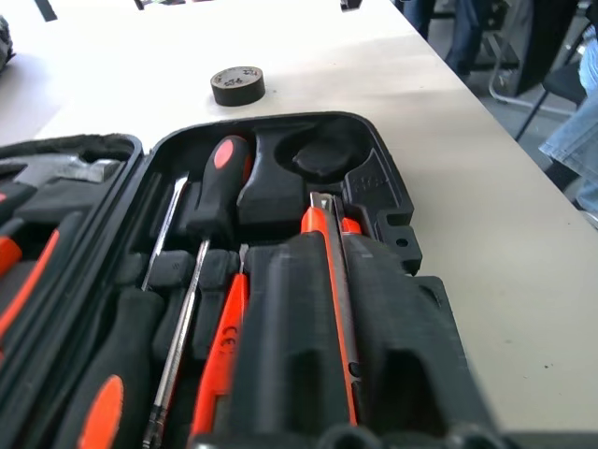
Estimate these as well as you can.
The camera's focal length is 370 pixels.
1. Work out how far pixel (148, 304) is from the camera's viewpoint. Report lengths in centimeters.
About 14.8 cm from the camera.
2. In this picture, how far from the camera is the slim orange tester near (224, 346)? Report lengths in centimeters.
I'd say 13.2 cm.
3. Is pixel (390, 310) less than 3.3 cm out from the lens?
Nope
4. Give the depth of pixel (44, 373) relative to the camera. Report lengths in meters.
Depth: 0.126 m.
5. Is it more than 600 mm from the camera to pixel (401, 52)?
Nope
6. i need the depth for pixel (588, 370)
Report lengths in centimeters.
13.3 cm, roughly.
